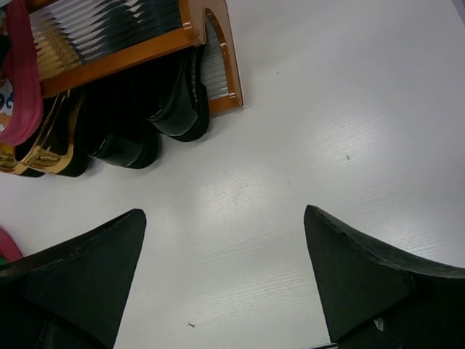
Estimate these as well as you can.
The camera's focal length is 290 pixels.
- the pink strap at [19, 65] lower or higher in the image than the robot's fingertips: higher
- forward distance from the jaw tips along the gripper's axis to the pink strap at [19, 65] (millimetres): 261
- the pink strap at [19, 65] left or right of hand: left
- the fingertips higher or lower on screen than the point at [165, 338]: higher
